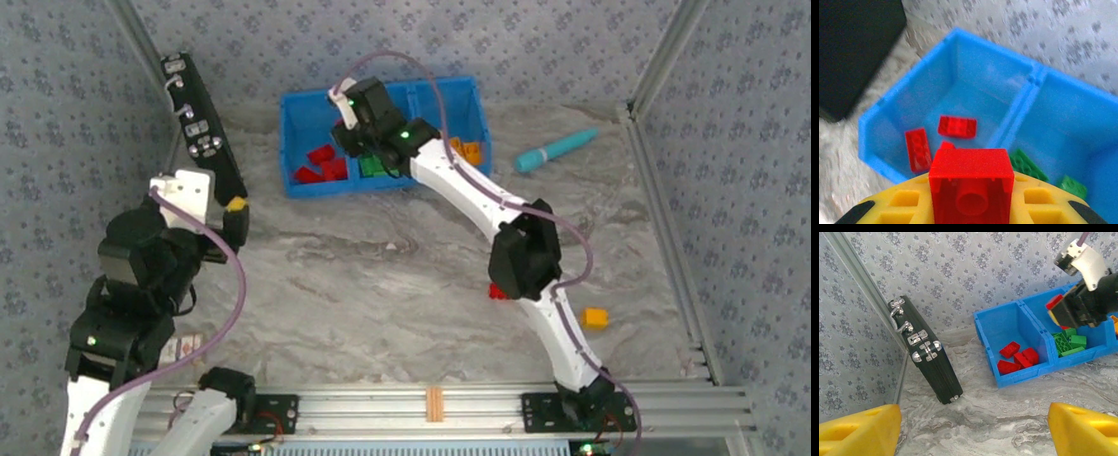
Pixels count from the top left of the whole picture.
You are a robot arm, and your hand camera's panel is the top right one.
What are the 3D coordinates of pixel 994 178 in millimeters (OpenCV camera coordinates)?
(9, 23, 65)

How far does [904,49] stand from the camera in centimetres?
42.5

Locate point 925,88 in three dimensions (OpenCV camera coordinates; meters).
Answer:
(-0.068, -0.037, 0.285)

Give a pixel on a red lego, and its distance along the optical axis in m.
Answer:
(972, 185), 0.062 m

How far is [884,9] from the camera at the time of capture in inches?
13.86

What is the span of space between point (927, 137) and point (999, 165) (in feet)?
0.848

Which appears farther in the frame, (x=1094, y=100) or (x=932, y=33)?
(x=932, y=33)

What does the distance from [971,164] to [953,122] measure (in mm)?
241

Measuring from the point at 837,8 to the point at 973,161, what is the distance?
30.3cm

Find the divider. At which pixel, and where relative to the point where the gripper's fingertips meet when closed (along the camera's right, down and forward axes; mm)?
(1019, 122), offset (57, -23, 119)

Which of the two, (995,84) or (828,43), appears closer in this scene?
(828,43)

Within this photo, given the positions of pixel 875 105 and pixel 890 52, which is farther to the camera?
pixel 890 52

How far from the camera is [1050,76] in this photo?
256 mm

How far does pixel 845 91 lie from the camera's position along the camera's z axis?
0.301 m

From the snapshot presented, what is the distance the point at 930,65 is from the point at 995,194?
9.25 inches

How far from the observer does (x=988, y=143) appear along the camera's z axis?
31.2 cm

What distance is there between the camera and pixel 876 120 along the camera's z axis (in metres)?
0.220

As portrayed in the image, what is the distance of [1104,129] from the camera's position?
26.7 cm

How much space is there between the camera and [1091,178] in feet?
0.874
